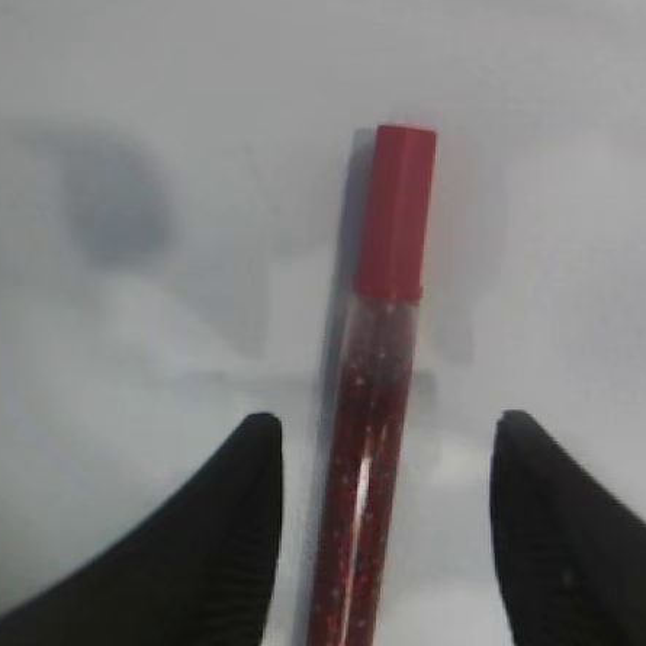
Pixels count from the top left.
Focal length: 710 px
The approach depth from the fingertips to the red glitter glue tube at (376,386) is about 2 centimeters.
